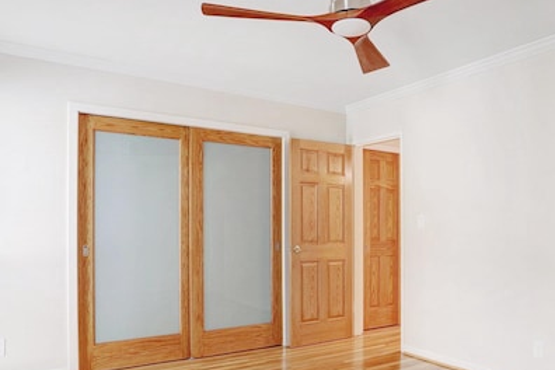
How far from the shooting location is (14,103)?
3945 mm

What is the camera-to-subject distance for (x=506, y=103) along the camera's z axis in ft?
11.9

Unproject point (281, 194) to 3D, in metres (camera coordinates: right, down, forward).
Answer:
(0.05, 0.10, 4.99)

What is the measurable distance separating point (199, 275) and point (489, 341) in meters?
2.59

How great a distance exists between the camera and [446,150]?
13.6 ft

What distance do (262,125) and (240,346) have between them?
7.17ft

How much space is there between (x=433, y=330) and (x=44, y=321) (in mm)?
3212

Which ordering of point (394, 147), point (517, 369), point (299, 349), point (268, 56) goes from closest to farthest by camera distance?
point (517, 369)
point (268, 56)
point (299, 349)
point (394, 147)

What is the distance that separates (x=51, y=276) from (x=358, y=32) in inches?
118

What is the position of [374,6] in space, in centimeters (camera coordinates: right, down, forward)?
(45, -81, 225)

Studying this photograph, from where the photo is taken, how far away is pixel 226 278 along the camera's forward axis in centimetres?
464

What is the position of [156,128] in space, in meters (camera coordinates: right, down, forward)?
(-1.03, -0.48, 4.43)

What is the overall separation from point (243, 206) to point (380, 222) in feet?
6.21

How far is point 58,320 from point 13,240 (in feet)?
2.28

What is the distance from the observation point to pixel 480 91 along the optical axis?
385 centimetres

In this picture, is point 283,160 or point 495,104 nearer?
point 495,104

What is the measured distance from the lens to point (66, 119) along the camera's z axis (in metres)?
4.10

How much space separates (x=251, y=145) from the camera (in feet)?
16.0

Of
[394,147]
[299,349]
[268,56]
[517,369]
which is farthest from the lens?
[394,147]

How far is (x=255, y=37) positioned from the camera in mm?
3572

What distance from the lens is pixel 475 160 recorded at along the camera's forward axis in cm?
384

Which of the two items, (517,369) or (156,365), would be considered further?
(156,365)

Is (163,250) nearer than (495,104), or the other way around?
(495,104)
